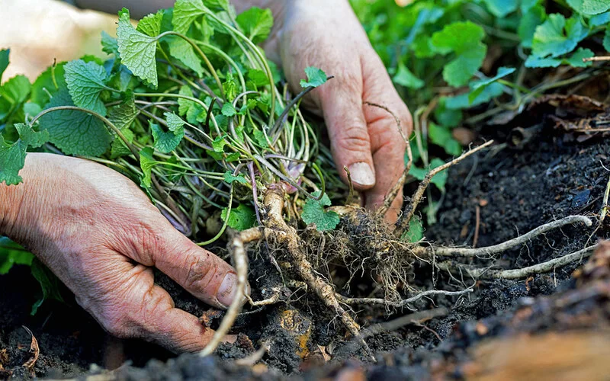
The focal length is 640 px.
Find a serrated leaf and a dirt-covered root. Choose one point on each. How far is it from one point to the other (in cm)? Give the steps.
Serrated leaf: pixel (137, 50), depth ≈ 35.8 cm
Dirt-covered root: pixel (303, 262), depth ≈ 35.9 cm
Gap in the image plane ≈ 15.1 cm
Depth gap = 35.9 − 35.8 = 0.1 cm
Straight-line distance = √(gap in the image plane² + depth gap²) = √(15.1² + 0.1²) = 15.1 cm
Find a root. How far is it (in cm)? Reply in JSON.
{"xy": [504, 244], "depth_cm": 37.5}
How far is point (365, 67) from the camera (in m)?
0.455
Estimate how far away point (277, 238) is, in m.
0.352
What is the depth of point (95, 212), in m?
0.357
